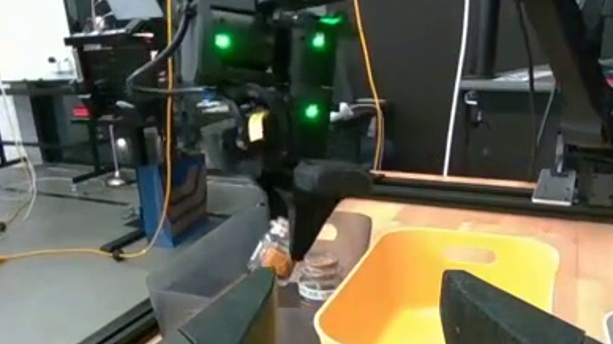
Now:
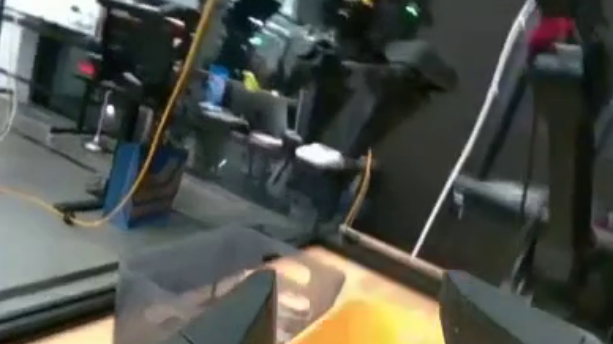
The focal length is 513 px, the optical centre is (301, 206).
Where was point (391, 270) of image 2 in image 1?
[426, 195]
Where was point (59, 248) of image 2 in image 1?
[119, 284]
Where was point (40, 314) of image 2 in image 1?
out of view
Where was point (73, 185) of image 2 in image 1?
[111, 224]
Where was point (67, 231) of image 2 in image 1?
[120, 267]
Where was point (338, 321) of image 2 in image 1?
[377, 260]
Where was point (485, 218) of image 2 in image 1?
[503, 113]
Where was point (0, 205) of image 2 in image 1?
[53, 265]
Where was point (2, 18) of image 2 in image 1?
out of view
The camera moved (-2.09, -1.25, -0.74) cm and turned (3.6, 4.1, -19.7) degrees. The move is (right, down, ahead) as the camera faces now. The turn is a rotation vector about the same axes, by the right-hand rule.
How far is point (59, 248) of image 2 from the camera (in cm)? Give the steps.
Match in image 1: (119, 284)
Lens distortion: small
Without the rotation = (119, 284) rotated by (-3.6, -4.1, 19.7) degrees = (54, 244)
Disparity in x = 54 − 59 = -5 px, too small to triangulate
Depth by eye ≈ 241.6 cm
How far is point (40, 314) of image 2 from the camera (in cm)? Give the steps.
Match in image 1: out of view, so can't triangulate
Depth by eye ≈ 40.8 cm
